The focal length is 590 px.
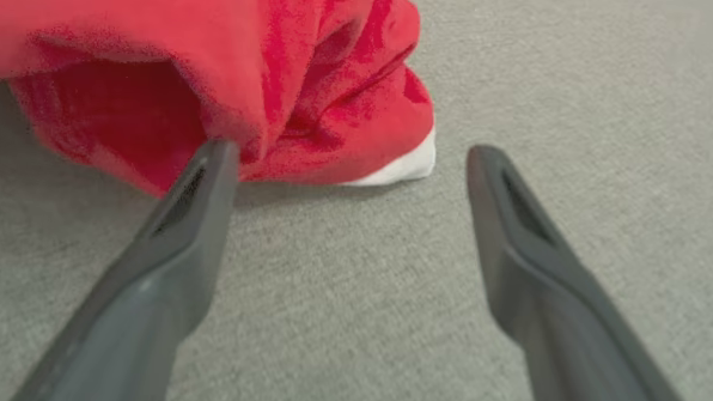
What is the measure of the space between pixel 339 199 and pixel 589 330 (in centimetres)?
11.2

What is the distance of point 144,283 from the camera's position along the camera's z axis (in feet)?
0.248

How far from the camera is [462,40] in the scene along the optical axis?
0.267 meters

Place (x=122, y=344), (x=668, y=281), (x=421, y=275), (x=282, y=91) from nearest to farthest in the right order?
(x=122, y=344) → (x=282, y=91) → (x=421, y=275) → (x=668, y=281)

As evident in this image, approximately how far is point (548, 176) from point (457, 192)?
4.4cm

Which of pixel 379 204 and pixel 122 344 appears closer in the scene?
pixel 122 344

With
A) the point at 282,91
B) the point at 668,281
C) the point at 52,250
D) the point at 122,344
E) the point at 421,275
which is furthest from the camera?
the point at 668,281

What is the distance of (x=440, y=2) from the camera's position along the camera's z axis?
28.8cm

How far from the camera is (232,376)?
5.31 inches

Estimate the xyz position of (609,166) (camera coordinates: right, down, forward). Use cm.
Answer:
(10.3, -1.4, 23.6)

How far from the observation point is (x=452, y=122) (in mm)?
220

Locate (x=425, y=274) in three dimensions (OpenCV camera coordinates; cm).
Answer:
(2.0, 2.1, 16.8)

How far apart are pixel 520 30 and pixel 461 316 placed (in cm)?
18.9

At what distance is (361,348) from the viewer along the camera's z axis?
0.148 m

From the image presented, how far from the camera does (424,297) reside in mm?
164

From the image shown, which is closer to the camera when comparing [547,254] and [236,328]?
[547,254]

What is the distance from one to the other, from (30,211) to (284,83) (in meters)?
0.076

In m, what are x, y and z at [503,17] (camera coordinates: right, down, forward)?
(0.078, -0.097, 0.301)

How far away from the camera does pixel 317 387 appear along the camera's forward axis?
0.139 metres

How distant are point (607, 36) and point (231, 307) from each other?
0.285 metres

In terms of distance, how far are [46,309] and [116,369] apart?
0.078 metres

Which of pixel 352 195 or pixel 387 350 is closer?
pixel 387 350

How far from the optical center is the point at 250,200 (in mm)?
167
